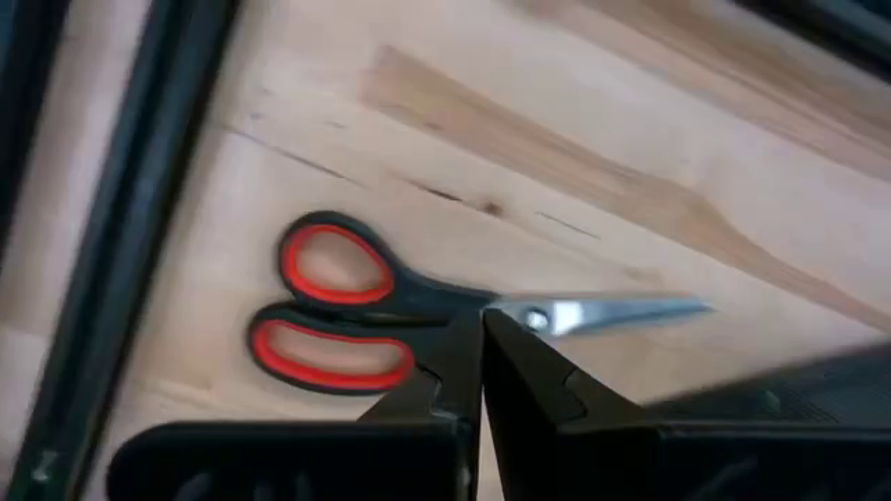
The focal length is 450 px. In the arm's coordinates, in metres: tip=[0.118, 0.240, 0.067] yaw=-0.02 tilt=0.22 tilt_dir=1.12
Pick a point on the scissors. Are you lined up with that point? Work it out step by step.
Scissors: pixel (404, 319)
Going straight down, the gripper lands at: (456, 272)
Offset right in the image ≈ -0.022 m
Offset up in the image ≈ -0.018 m
Image right, in the arm's axes = (cos(yaw), sin(yaw)) = (cos(-0.02), sin(-0.02)) = (1.000, -0.020)
Image up, in the arm's axes = (-sin(yaw), cos(yaw)) = (0.020, 1.000)
Move = offset right × image right + offset up × image up = -0.022 × (1.000, -0.020) + (-0.018) × (0.020, 1.000) = (-0.022, -0.018) m
Target = tip + move = (0.118, 0.240) + (-0.022, -0.018) = (0.096, 0.222) m
Length of the move = √((-0.022)² + (-0.018)²) = 0.028 m
Lined up (within 0.02 m)? 0.028 ≥ 0.02, so no
